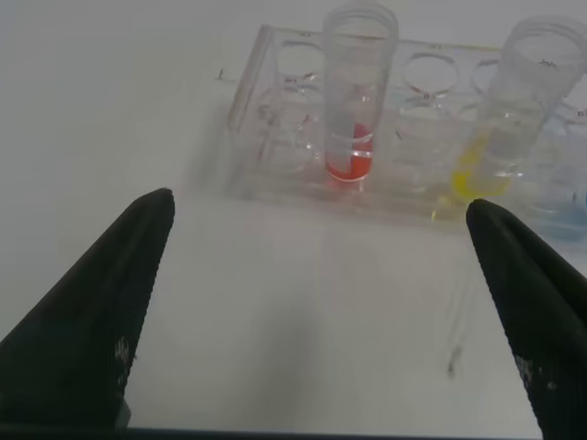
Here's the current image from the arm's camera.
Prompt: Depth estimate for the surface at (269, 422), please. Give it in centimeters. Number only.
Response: 20.5

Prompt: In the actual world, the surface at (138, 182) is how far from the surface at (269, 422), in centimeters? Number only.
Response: 17.8

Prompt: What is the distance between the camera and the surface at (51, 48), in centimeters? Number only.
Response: 34.5

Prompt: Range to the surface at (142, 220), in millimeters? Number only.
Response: 100

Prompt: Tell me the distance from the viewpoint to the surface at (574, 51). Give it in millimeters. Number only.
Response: 153

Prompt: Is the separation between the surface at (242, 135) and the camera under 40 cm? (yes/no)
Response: Yes

